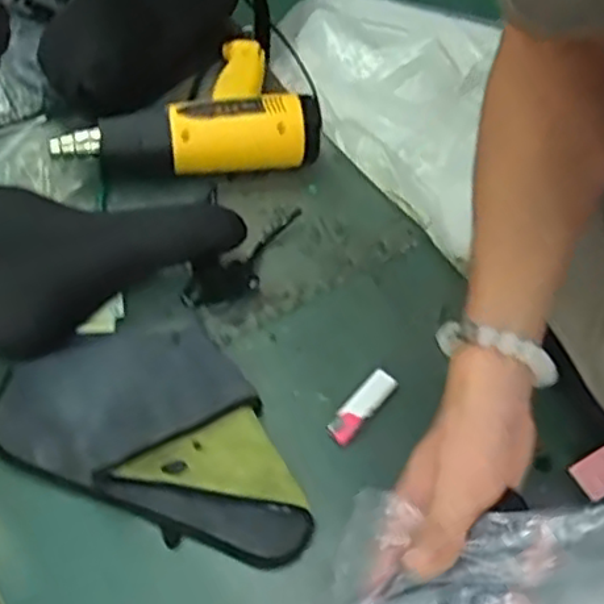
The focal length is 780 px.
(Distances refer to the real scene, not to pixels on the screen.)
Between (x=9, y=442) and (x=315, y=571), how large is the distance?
264 mm

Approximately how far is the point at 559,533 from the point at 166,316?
1.427ft

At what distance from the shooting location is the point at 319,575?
60.6cm

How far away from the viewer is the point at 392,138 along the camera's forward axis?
1303 millimetres

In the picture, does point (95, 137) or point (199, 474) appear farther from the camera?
point (95, 137)

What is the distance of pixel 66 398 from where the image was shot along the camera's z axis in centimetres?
64.3

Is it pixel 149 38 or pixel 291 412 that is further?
pixel 149 38

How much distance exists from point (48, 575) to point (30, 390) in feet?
0.498

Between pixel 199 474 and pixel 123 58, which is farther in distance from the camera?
pixel 123 58

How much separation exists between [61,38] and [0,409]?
1.349 feet

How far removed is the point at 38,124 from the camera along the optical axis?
2.742ft

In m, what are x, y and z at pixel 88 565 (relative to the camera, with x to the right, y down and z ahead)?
(-0.165, 0.204, 0.596)

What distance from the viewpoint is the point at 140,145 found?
780 mm

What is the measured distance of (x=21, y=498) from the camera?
61.3cm

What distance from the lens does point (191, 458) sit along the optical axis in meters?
0.633

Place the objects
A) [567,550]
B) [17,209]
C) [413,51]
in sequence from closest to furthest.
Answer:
[567,550] → [17,209] → [413,51]

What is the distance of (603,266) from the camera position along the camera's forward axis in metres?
0.531

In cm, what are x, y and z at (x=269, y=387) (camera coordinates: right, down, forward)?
(-2.9, 7.6, 69.4)

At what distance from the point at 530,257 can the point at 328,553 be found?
0.297m

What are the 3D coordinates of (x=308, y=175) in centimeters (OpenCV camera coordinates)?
(0.7, -13.4, 83.4)

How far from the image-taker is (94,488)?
623 mm

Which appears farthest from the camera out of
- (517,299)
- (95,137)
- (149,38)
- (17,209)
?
(149,38)

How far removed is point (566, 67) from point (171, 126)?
0.425m
